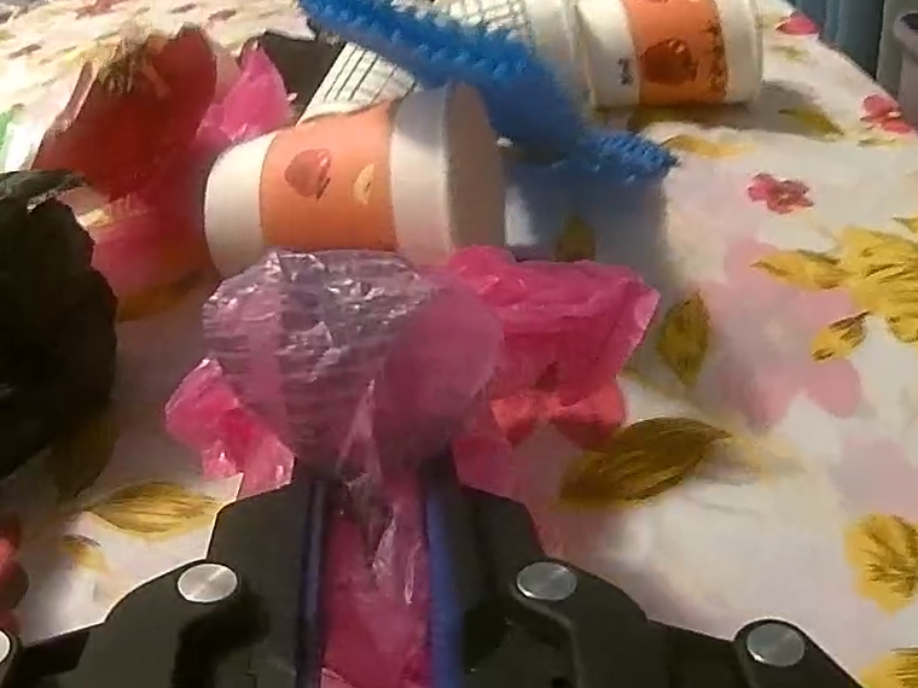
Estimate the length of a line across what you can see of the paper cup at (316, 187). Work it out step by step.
Actual span ≈ 8.8 cm
Edge pixels: (205, 198), (502, 169)
Span in pixels = √((502 − 205)² + (198 − 169)²) = 298 px
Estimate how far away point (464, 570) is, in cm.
7.9
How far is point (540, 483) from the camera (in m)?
0.17
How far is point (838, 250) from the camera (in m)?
0.22
